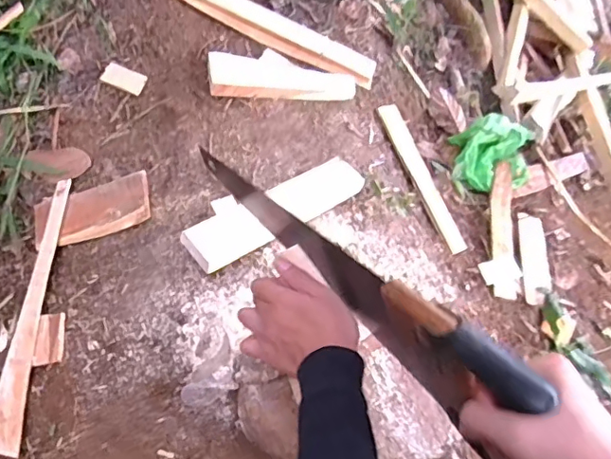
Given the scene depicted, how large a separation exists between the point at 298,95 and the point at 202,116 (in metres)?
0.17

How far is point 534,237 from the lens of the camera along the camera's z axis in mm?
1085

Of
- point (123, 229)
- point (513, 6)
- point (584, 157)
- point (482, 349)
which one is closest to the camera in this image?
point (482, 349)

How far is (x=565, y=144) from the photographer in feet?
4.35

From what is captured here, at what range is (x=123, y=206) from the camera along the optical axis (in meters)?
0.77

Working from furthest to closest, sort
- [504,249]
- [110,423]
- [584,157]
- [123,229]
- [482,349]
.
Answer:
[584,157], [504,249], [123,229], [110,423], [482,349]

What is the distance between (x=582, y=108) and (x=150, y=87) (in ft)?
3.24

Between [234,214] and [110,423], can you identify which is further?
[234,214]

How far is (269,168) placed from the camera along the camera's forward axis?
0.84 m

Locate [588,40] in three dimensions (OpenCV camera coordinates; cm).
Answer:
(66.3, -45.0, 141.4)

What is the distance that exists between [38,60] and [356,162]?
57.0 cm

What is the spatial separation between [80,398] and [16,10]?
0.67m

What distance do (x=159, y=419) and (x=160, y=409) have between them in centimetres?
1.2

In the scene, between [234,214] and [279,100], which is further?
[279,100]

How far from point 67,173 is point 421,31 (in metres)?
0.79

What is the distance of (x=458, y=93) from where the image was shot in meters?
1.20

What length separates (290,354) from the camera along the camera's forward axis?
0.52 meters

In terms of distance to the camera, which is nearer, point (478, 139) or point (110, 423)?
point (110, 423)

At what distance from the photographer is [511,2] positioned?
4.823ft

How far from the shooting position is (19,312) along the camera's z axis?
0.73 m

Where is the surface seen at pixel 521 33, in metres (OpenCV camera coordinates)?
(0.491, -0.454, 1.355)

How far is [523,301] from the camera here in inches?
38.70

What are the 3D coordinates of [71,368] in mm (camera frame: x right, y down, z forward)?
(-312, 185, 674)
